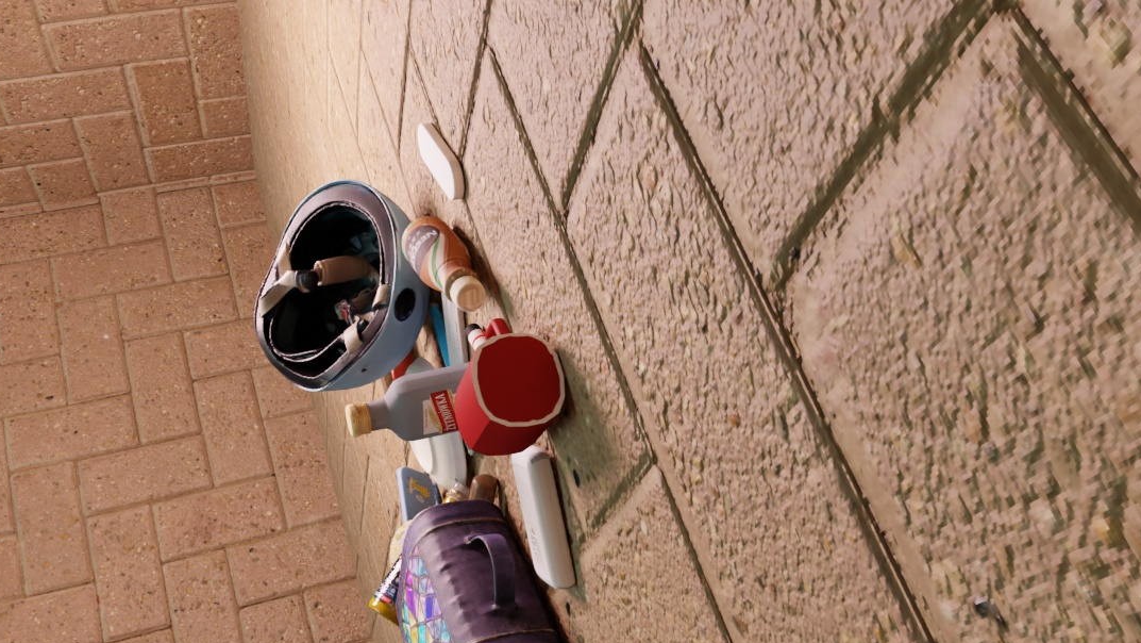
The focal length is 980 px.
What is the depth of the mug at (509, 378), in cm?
86.7
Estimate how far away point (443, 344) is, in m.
1.181
